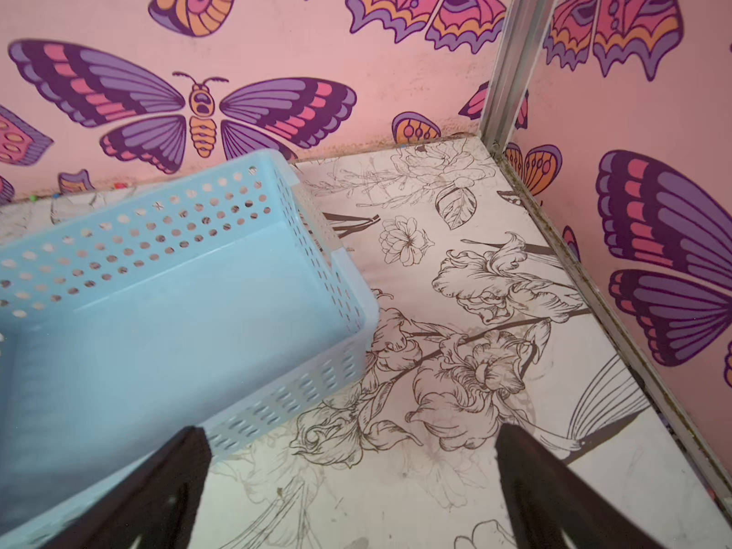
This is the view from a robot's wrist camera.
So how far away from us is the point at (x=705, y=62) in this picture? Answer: 8.6 in.
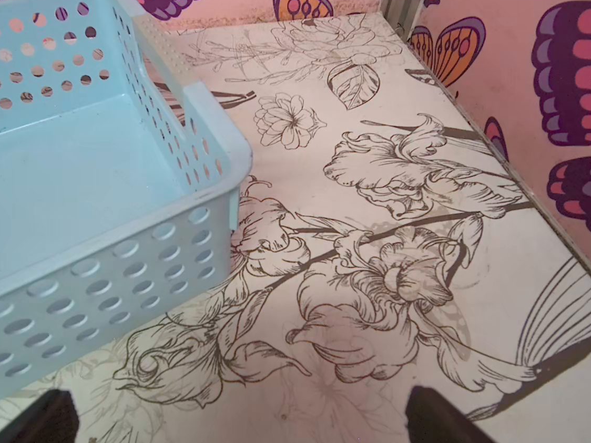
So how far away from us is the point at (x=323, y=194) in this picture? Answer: 9.6 in.
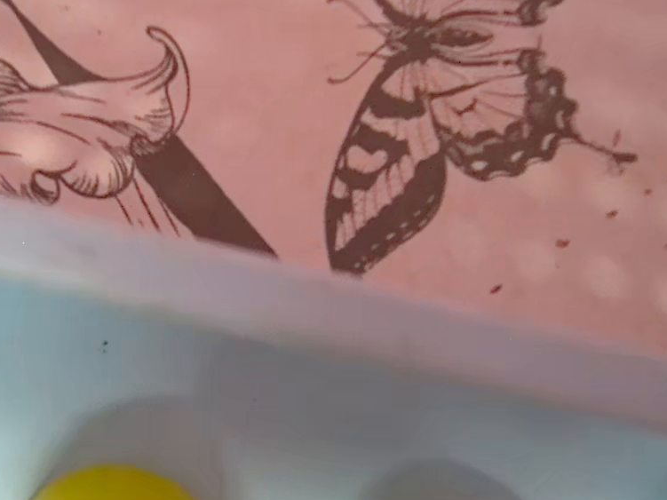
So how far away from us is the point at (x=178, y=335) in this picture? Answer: 4.8 in.
